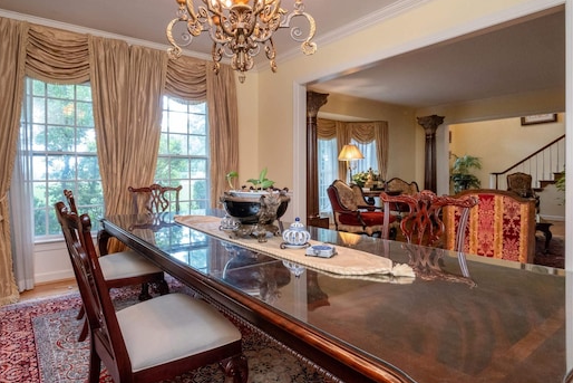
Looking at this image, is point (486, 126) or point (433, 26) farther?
point (486, 126)

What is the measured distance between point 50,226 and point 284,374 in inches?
111

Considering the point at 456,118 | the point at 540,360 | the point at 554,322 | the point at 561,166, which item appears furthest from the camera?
the point at 561,166

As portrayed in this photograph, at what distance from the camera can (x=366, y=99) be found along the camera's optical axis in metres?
6.72

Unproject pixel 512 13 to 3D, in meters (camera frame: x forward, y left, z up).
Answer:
(2.44, -1.52, 1.21)

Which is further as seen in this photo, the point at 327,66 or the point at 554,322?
the point at 327,66

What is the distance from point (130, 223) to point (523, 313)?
2.19 meters

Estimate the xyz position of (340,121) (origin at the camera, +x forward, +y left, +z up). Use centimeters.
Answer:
(702, -107, 142)

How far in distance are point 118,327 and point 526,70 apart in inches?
230

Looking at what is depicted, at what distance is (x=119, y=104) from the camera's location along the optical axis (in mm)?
3423

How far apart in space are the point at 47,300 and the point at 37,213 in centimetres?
95

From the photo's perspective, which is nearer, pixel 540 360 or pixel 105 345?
pixel 540 360

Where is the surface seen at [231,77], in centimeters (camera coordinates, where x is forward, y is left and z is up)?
(433, 71, 146)

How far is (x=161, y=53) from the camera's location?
372 cm

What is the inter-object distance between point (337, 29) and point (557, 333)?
331 centimetres

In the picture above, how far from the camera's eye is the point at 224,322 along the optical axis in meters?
1.39

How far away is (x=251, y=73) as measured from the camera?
15.1 feet

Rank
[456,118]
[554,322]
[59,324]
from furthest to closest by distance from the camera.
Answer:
[456,118]
[59,324]
[554,322]

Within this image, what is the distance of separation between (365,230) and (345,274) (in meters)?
4.22

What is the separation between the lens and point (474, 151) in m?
9.86

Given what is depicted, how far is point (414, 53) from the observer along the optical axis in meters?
3.03

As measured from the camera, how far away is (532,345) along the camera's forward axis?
0.75 metres

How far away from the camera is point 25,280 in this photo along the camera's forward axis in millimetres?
2994
